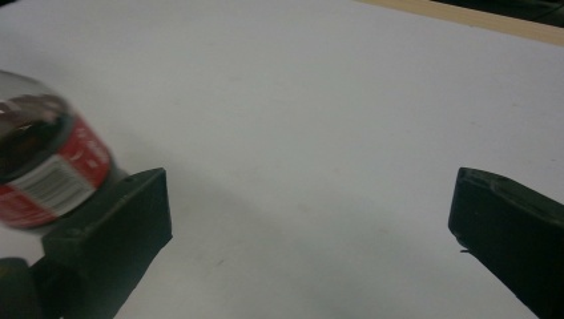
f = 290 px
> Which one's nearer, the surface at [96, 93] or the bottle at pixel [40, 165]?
The bottle at pixel [40, 165]
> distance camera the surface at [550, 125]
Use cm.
~24.6 cm
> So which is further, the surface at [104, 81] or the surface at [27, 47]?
The surface at [27, 47]
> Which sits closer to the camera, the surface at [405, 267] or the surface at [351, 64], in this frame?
The surface at [405, 267]
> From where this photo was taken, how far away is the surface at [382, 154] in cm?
~23.7 cm
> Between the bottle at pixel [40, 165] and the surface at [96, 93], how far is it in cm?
~20.5 cm
